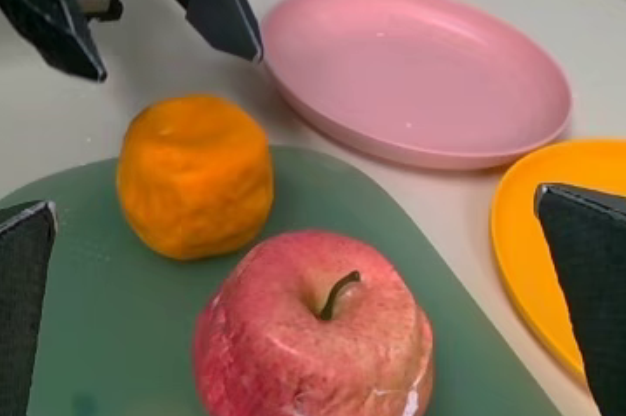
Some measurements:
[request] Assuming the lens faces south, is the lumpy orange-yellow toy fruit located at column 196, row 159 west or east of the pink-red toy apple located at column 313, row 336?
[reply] east
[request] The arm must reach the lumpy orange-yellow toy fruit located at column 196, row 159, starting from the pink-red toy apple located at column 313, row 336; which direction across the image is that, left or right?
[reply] left
